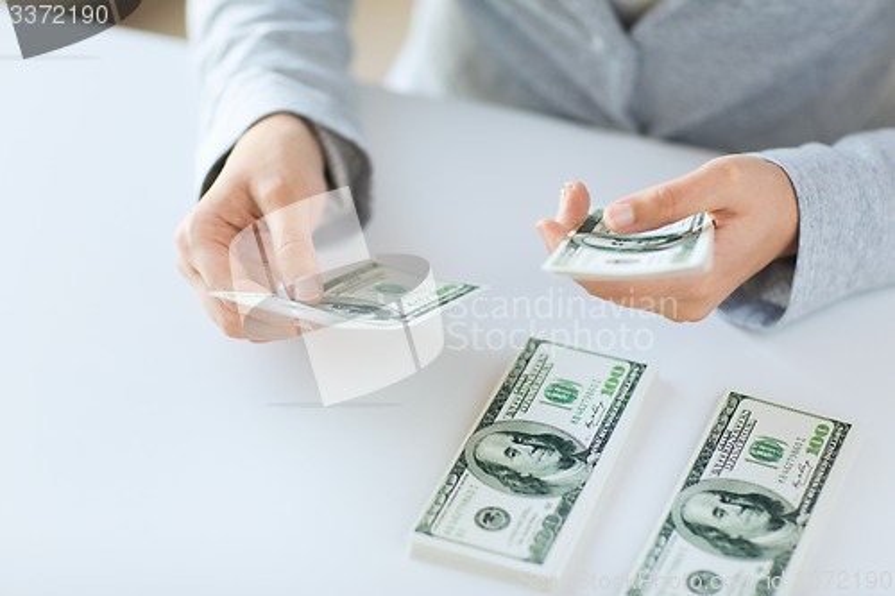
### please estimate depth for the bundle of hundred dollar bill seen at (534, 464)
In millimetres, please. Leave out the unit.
937

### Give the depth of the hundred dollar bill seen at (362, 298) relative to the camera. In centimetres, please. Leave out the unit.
101.4

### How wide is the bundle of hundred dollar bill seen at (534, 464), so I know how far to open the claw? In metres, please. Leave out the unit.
0.073

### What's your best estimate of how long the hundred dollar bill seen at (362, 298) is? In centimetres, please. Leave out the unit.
14.9

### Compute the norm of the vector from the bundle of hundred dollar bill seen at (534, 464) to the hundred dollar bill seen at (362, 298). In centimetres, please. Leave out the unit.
14.8

